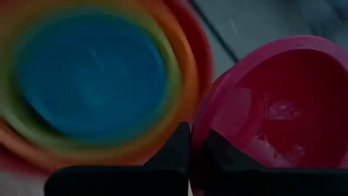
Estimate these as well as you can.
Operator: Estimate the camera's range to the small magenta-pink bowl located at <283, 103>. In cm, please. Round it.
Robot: 13 cm
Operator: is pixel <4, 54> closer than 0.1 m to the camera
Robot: no
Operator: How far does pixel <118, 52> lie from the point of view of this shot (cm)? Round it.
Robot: 21 cm
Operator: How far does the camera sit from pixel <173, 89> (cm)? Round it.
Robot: 20 cm
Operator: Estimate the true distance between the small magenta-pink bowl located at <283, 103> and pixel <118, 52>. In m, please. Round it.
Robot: 0.17 m
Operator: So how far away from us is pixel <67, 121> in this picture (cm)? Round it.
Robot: 17 cm
